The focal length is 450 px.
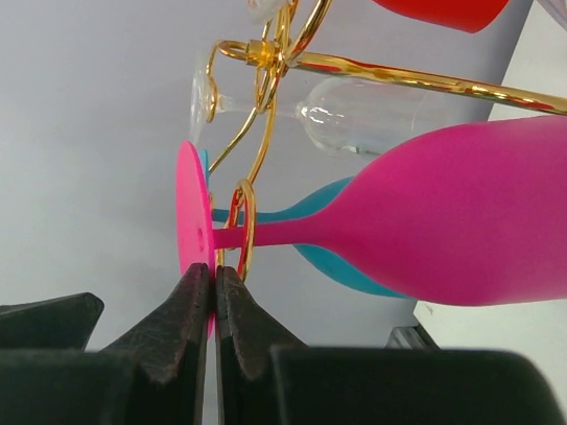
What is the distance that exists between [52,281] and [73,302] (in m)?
0.355

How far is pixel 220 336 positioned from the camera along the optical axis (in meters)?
0.084

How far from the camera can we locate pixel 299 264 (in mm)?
611

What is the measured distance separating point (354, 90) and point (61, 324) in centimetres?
25.0

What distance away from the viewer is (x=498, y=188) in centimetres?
17.2

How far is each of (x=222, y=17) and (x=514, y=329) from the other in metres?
0.435

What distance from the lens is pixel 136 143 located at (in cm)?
49.2

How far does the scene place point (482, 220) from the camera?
17.0 centimetres

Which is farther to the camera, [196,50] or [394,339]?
[394,339]

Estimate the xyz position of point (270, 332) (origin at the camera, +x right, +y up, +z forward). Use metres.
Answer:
(-0.003, -0.023, 0.088)

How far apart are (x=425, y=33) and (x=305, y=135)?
16.8cm

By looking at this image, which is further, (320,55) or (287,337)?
(320,55)

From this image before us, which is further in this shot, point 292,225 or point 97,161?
point 97,161

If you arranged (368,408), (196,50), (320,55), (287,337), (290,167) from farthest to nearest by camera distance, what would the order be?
(290,167), (196,50), (320,55), (287,337), (368,408)

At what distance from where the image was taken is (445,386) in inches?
1.33

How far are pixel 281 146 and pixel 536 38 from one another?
282mm

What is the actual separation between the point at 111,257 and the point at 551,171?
48.1 cm

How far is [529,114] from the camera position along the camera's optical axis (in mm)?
497

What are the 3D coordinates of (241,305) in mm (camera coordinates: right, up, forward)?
(-10, -21, 103)

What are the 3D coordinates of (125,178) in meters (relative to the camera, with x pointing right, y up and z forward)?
(-0.182, 0.040, 0.504)

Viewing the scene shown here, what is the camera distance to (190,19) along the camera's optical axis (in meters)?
0.454

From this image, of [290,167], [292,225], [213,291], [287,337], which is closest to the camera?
[287,337]

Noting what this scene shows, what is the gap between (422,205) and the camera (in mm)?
166
